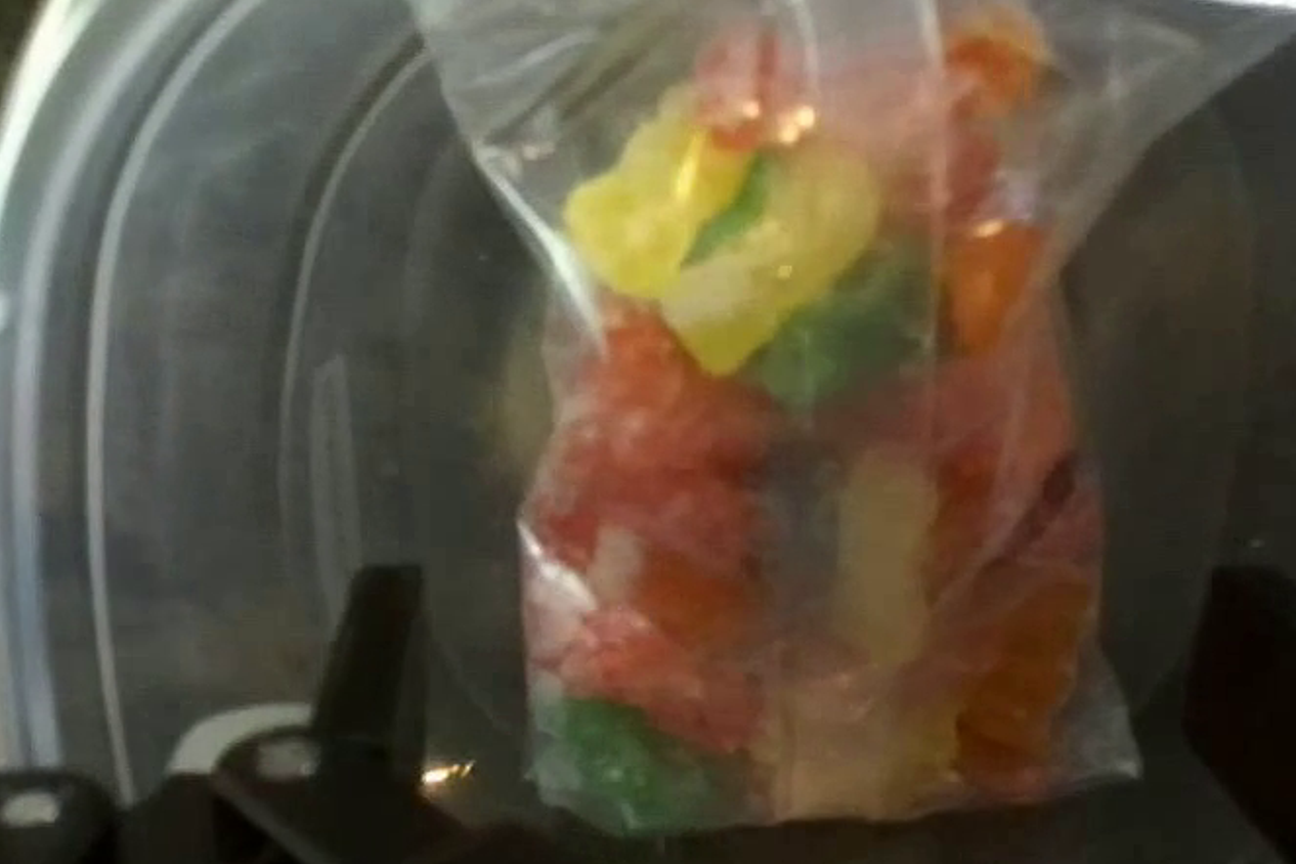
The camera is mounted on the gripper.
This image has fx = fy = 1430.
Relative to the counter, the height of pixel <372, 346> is 0 cm.
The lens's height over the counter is 19 cm.
